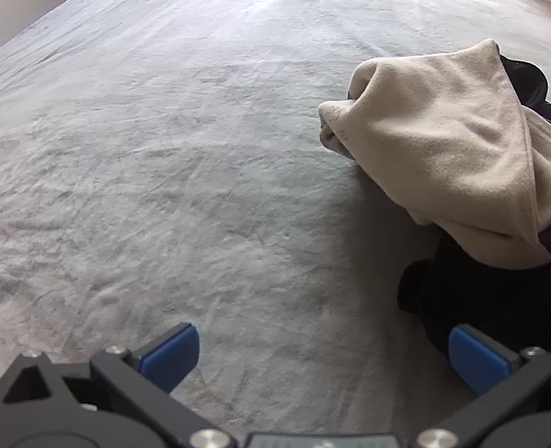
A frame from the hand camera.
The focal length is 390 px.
Which is farther from the spot the photo was taken from, point [443, 5] or point [383, 72]? Answer: point [443, 5]
From point [532, 189], how far is point [375, 258]? Give it in inches. Answer: 5.0 inches
Straight-line distance, point [35, 148] to point [383, 72]? Give it in inches. Answer: 17.1 inches
Compute the norm of the vector from point [209, 53] to point [327, 350]. Give it in inches. Answer: 18.2 inches
Tell me the distance between the camera and point [35, 148]. Give it in inches. Answer: 17.0 inches
From where this photo was taken, how far away is point [209, 53]? Give it in inches. Answer: 20.7 inches
Say the depth of point [532, 189]. Give it in inches. Answer: 5.9 inches
Depth-wise, which is further back, point [327, 350] or point [375, 258]? Answer: point [375, 258]
